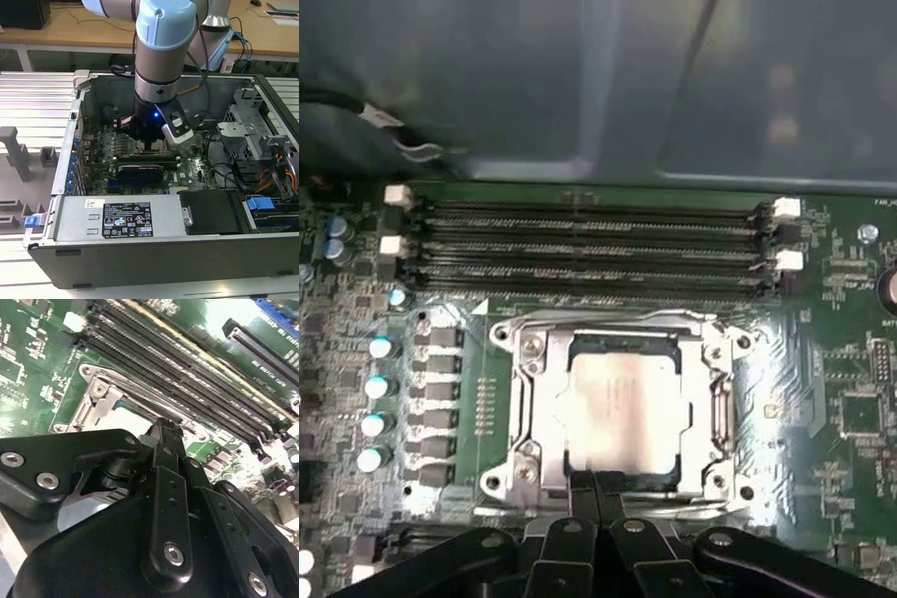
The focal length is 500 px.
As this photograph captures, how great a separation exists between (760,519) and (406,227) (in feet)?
0.56

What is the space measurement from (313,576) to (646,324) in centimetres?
15.1

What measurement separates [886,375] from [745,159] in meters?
0.10

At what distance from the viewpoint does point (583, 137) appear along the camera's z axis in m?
0.17

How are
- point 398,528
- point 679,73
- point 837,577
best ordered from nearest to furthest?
point 837,577 → point 679,73 → point 398,528

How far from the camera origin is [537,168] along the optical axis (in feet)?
0.66

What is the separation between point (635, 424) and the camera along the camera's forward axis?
0.593 feet

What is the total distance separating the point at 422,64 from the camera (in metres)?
0.14

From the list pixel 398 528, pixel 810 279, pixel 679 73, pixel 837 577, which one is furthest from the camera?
pixel 810 279

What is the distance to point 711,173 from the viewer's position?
19.8 cm

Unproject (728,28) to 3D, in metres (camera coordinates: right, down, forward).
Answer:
(0.031, -0.065, 0.121)

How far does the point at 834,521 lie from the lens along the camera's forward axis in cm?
18.7

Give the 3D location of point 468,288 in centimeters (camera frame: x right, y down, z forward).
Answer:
(-5.1, -0.4, 19.2)

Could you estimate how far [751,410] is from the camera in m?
0.19

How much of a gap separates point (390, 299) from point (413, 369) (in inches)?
1.11

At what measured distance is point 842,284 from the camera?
0.20 meters

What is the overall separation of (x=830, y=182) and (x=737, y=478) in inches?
4.80

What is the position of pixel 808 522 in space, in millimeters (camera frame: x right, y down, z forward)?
(77, 83, 186)

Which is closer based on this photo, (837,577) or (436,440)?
(837,577)

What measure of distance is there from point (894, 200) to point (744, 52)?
0.395ft

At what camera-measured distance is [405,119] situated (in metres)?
0.17

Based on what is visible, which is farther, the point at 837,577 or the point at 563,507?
the point at 563,507

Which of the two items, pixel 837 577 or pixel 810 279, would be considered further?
pixel 810 279
